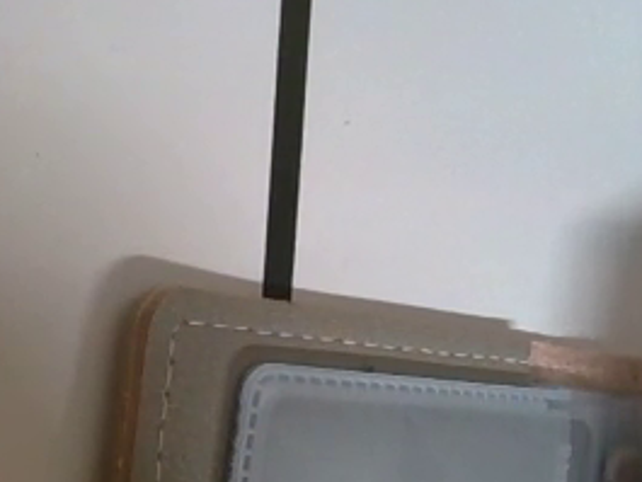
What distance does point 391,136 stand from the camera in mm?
112

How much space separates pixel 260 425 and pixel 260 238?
1.9 cm

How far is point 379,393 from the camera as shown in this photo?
4.13 inches

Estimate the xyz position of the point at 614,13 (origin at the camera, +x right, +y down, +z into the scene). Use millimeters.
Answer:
(37, -29, 137)

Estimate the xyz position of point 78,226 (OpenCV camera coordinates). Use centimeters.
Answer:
(-2.2, -0.1, 8.6)

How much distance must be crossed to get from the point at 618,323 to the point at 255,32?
7.2 cm

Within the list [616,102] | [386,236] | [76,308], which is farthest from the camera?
[616,102]

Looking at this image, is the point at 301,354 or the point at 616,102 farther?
the point at 616,102

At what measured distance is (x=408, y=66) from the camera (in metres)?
0.113

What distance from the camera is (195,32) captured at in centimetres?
9.4

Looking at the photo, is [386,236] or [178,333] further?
[386,236]

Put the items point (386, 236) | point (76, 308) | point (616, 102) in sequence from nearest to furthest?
point (76, 308) → point (386, 236) → point (616, 102)

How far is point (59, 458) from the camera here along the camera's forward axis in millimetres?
85

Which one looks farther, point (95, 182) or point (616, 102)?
point (616, 102)

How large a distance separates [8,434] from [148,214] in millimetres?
25

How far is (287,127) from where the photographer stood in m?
0.102

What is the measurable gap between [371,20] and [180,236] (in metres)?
0.033

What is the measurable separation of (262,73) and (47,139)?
2.5 cm

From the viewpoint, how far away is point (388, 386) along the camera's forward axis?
106 mm

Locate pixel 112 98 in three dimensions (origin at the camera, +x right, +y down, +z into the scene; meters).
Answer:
(-0.019, -0.013, 0.088)

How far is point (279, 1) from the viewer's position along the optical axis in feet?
0.330

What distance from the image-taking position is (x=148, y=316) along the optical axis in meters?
0.090
